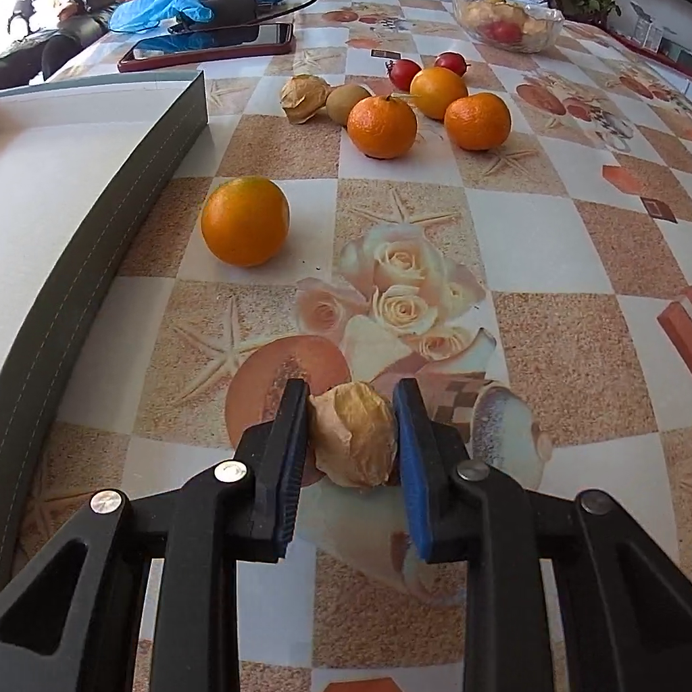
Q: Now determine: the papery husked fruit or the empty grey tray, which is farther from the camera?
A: empty grey tray
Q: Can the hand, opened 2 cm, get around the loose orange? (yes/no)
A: no
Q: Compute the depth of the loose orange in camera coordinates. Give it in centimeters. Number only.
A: 14.4
